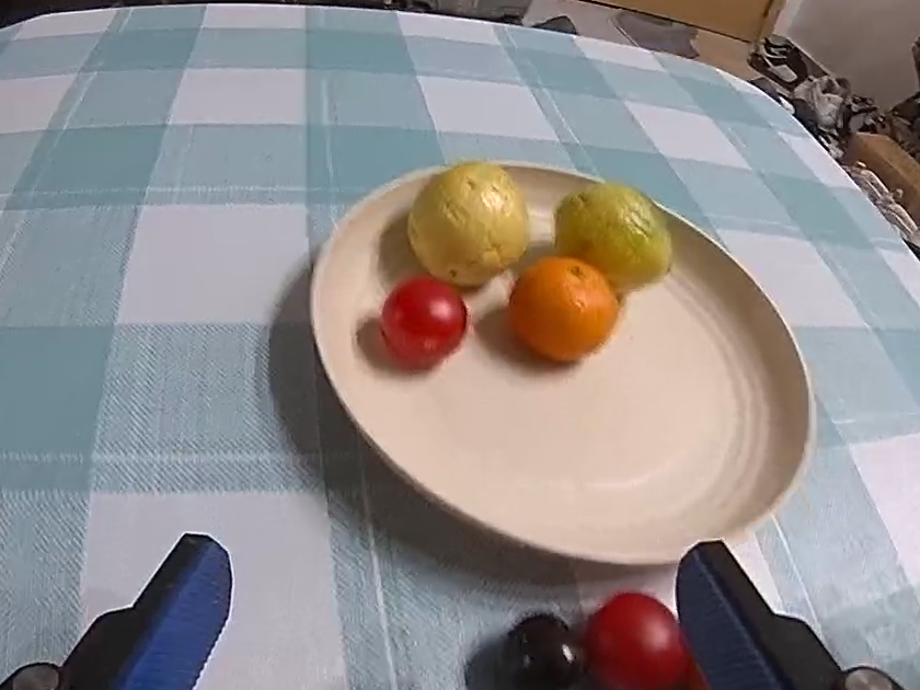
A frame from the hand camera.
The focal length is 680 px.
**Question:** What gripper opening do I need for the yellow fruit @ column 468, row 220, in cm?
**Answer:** 4.8 cm or so.

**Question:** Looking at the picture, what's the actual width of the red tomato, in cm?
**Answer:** I'd estimate 3.1 cm.

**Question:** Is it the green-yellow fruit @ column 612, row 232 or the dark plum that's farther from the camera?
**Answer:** The green-yellow fruit is farther.

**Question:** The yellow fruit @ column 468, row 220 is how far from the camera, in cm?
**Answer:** Its depth is about 24.4 cm.

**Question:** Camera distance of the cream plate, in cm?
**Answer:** 23.4 cm from the camera.

